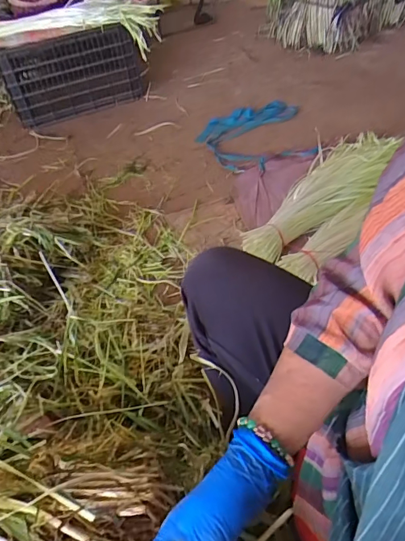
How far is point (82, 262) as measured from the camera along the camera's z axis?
3.520ft

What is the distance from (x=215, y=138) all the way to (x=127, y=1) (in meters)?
0.565

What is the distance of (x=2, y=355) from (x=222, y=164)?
0.828m

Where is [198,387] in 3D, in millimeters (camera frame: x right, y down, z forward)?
(-7, 229, 834)

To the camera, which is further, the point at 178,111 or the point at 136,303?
the point at 178,111

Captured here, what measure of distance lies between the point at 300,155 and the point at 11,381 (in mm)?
992

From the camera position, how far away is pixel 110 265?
1080 millimetres

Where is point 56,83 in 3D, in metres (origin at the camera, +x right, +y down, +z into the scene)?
(-0.515, -0.657, 1.495)

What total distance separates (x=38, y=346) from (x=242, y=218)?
1.981 feet

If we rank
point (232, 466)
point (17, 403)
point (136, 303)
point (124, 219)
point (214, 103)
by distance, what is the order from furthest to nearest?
point (214, 103), point (124, 219), point (136, 303), point (17, 403), point (232, 466)

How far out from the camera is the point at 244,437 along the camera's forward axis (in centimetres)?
35.7

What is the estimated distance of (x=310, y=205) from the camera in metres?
1.054

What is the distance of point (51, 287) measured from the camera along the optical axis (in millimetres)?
1024

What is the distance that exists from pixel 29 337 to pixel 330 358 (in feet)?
2.426

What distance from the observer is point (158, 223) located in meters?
1.180

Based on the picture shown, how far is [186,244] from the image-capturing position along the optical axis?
3.611 feet

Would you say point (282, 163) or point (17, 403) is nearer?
point (17, 403)

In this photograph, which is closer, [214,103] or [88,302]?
[88,302]

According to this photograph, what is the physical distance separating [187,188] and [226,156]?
7.41 inches

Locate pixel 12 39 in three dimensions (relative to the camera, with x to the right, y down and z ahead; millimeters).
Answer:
(-594, -721, 1328)

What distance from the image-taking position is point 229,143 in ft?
4.676

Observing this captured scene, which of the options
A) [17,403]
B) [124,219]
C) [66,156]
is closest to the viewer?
[17,403]

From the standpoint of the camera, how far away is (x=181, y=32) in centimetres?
199.7
